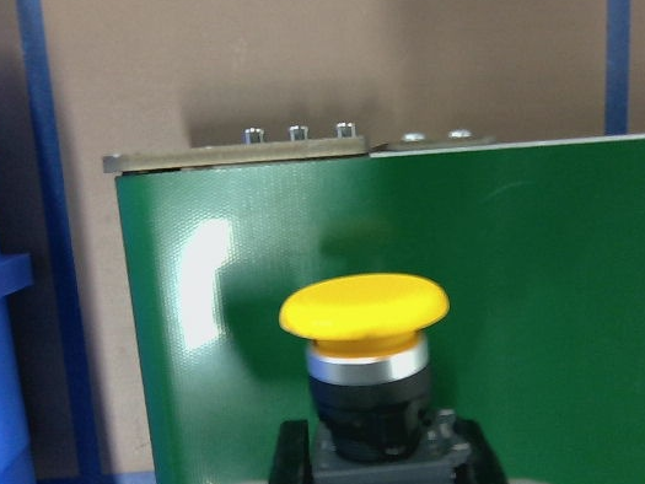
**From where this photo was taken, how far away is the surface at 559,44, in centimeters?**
23.5

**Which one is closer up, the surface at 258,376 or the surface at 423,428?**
surface at 423,428

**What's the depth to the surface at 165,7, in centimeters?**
23.3

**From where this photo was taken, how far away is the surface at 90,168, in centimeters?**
24.2

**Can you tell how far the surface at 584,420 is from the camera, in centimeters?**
18.7

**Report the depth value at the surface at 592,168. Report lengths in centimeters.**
17.5

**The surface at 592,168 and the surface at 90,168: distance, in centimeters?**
19.3

